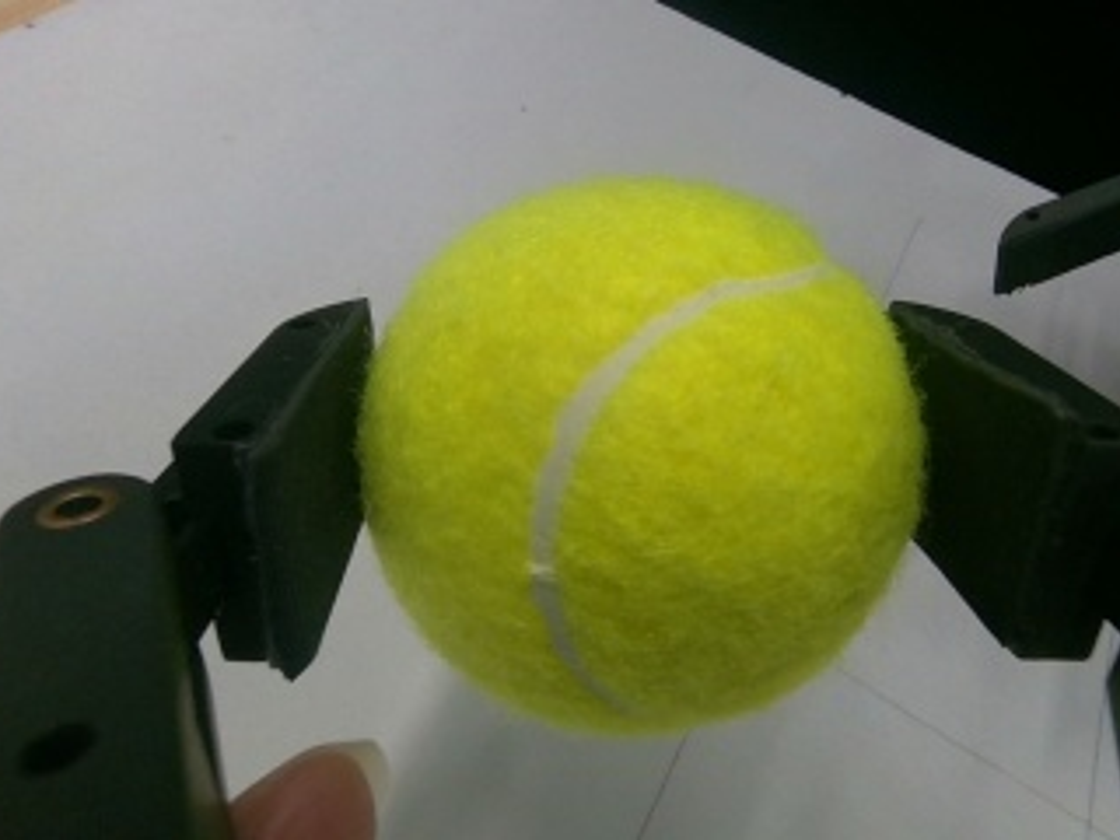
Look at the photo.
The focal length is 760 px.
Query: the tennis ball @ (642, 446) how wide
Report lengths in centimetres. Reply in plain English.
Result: In reality, the tennis ball @ (642, 446) is 6.7 centimetres wide.
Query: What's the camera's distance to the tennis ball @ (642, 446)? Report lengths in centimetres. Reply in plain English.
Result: From the viewpoint of this photo, the tennis ball @ (642, 446) is 7.6 centimetres away.
